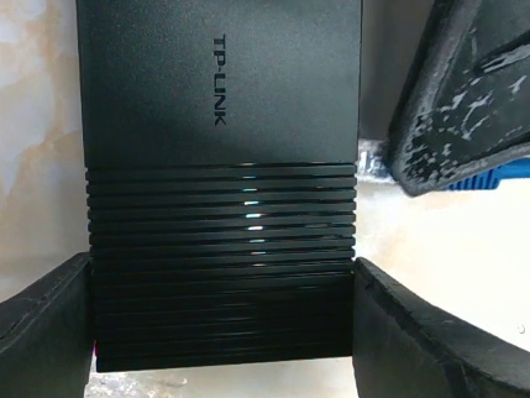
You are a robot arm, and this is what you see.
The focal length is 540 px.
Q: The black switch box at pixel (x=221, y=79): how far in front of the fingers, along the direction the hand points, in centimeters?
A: 1.8 centimetres.
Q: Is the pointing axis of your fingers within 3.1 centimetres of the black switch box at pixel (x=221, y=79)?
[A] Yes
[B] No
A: [B] No
